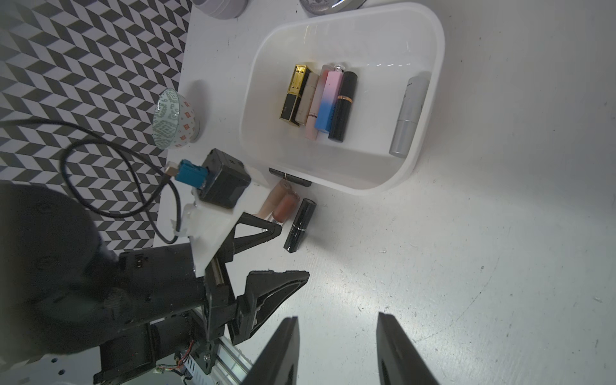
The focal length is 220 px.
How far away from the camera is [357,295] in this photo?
0.869 feet

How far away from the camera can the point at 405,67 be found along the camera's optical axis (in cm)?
24.7

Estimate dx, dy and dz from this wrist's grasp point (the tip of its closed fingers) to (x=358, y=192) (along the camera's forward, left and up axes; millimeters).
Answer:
(105, -31, 59)

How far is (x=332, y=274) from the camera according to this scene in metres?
0.28

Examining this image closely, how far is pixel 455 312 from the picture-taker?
0.21 meters

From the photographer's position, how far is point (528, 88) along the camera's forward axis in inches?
7.64

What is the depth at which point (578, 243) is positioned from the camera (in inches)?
6.74

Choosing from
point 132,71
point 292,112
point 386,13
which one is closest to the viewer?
point 386,13

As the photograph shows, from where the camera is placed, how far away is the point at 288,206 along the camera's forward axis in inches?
12.52

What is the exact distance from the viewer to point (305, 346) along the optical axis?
300 mm

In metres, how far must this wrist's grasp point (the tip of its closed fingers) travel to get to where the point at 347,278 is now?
0.18

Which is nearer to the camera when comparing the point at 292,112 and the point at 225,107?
the point at 292,112

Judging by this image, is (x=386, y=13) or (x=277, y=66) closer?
(x=386, y=13)

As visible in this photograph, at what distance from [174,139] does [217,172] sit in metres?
0.36

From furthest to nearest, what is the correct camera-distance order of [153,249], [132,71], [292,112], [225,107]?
[132,71] > [225,107] > [292,112] > [153,249]

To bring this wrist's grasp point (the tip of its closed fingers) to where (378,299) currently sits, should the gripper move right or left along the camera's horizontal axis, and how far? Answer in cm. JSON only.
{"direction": "right", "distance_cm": 6.2}

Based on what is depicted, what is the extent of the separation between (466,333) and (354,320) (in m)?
0.12

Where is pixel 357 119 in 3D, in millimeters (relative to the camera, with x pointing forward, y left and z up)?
(276, -42, 99)

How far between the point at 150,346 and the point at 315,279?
314mm

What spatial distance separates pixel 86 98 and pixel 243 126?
1.435 ft

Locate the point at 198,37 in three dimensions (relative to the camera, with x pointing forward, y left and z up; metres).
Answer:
(0.506, 0.300, 0.362)

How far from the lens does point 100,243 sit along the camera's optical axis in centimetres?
12.8

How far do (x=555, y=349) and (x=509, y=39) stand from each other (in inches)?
10.19

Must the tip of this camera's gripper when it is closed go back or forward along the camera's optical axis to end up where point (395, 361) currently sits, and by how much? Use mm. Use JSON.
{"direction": "back", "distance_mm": 27}

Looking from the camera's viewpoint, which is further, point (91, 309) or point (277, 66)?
point (277, 66)

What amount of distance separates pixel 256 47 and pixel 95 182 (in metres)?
0.48

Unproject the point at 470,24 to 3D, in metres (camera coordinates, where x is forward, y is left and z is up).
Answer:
(0.220, -0.149, 0.171)
